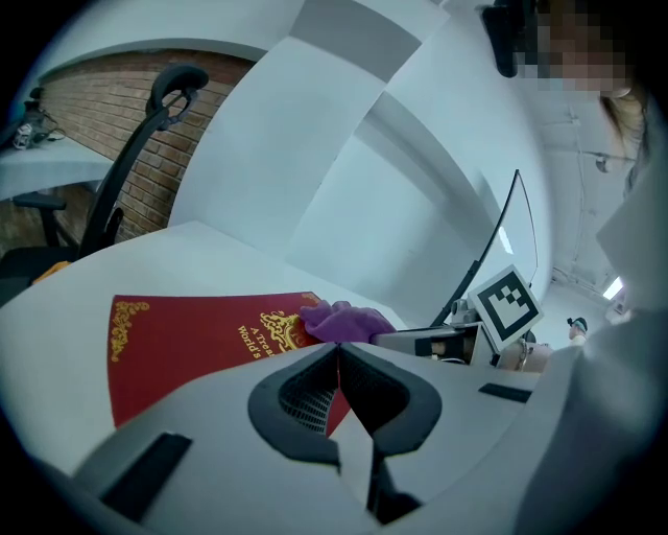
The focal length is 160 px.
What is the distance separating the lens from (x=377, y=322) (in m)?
0.189

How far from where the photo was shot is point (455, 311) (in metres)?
0.175

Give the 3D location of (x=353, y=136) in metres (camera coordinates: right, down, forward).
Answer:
(0.079, -0.535, 0.541)

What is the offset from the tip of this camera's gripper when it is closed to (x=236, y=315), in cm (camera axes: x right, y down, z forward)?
(-11.0, -0.2, 3.5)

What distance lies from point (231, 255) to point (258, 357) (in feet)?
0.985

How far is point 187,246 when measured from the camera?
0.839ft

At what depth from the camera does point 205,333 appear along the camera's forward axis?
10.4cm

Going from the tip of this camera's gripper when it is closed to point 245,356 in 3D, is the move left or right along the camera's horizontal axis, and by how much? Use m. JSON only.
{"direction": "left", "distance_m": 0.082}

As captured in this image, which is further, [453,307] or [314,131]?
[314,131]

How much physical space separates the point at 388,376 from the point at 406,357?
0.022 meters

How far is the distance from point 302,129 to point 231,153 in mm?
214

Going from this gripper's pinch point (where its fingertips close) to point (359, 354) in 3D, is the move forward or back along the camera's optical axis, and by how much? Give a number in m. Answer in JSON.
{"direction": "back", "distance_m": 0.026}

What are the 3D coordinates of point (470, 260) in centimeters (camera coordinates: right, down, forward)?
(96.3, -3.5, 91.2)

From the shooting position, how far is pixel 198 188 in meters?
0.354

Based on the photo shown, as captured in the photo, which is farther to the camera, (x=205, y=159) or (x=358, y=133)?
(x=358, y=133)

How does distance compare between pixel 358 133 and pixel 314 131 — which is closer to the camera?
pixel 314 131

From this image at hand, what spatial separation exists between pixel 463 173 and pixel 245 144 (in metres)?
0.863

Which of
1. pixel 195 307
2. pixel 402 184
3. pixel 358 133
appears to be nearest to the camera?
pixel 195 307

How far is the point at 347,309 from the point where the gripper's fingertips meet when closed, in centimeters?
8.4

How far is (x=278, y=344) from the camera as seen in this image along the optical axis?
14.5 cm

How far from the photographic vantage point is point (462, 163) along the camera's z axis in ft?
1.689

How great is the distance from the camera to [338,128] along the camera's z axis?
1.244 feet

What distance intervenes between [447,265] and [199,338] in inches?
44.73

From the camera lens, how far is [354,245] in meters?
0.705

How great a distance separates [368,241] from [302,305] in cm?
55.4

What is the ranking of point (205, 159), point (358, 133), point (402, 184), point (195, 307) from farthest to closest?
point (402, 184) > point (358, 133) > point (205, 159) > point (195, 307)

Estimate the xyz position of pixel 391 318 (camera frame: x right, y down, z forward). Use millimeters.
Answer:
(217, 197, 555)
